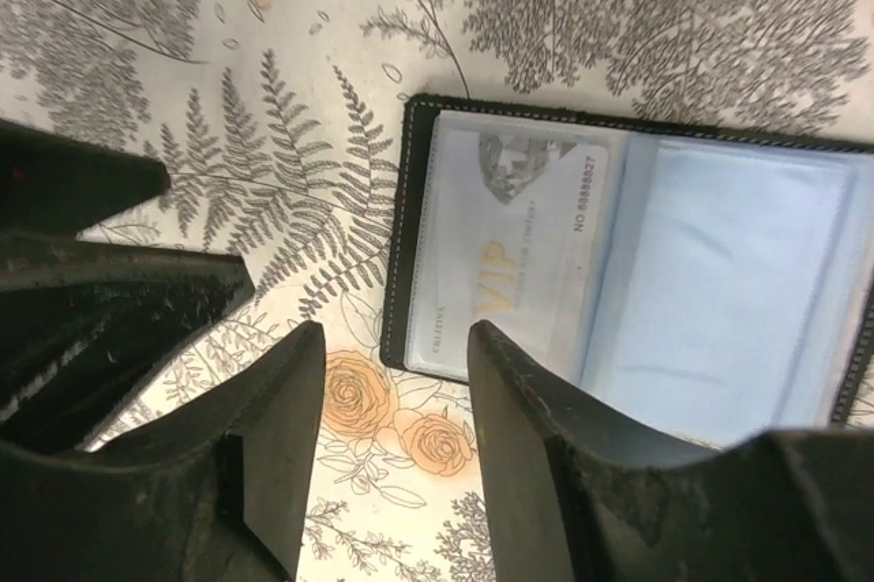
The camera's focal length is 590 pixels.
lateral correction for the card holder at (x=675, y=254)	Right 8.8cm.
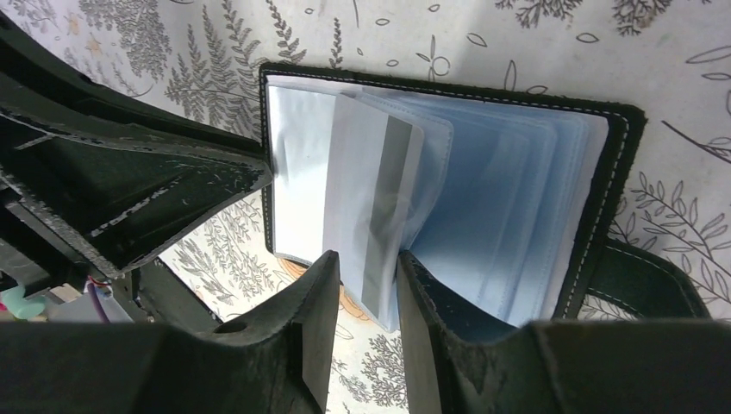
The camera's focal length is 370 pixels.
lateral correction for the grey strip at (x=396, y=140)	Right 1.1cm.
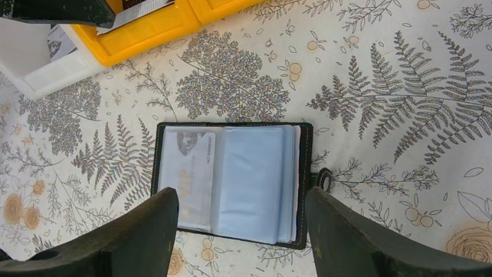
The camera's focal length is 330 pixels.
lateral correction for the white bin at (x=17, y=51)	Left 27.8cm.
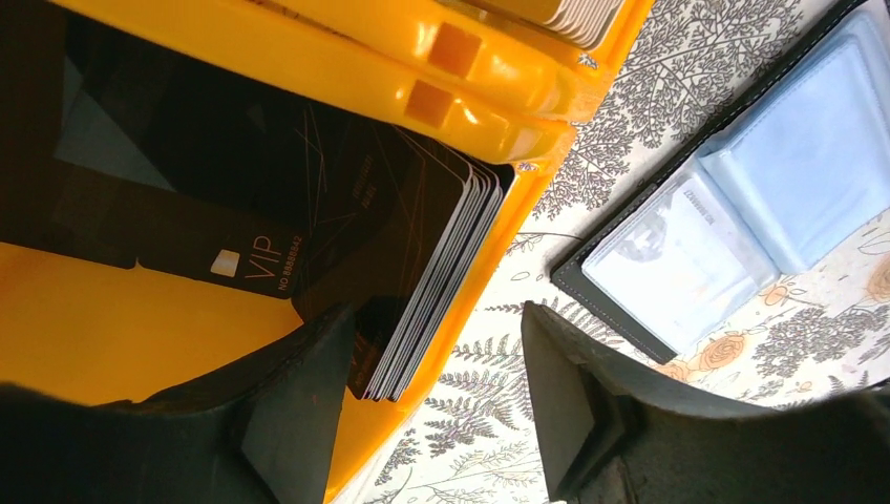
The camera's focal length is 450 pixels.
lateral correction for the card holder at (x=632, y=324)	Right 9.4cm.
